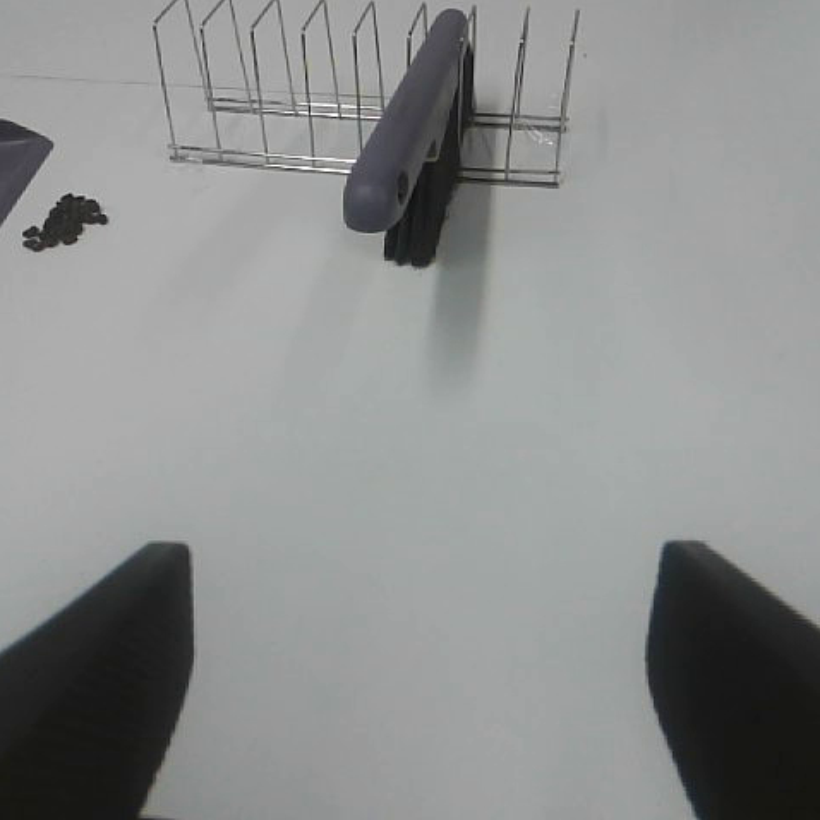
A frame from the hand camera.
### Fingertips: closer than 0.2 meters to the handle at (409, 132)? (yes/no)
No

